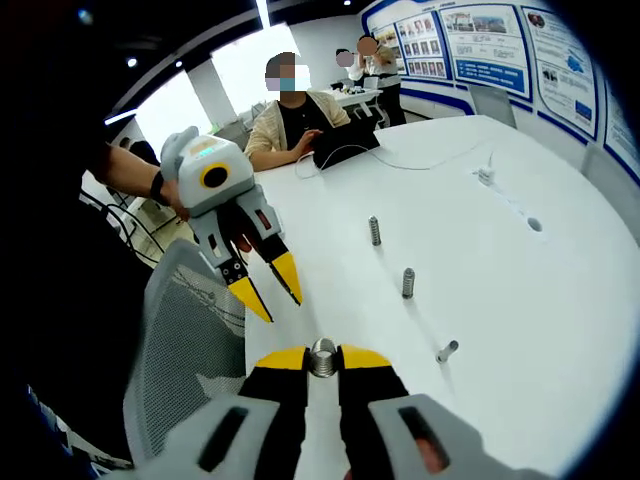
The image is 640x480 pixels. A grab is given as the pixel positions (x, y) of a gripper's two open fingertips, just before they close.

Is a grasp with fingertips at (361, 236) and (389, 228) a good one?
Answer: Yes

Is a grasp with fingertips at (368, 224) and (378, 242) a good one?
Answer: Yes

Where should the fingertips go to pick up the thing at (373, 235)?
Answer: [[363, 227], [388, 236]]

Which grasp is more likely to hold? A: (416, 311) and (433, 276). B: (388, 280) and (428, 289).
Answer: B

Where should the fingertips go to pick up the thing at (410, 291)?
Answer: [[396, 291], [419, 279]]

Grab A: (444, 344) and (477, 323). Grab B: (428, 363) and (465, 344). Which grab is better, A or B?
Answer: B

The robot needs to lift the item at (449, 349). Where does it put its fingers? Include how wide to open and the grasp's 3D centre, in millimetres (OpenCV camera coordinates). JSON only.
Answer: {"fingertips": [[437, 343], [455, 362]], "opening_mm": 34, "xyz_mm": [138, 118, 187]}

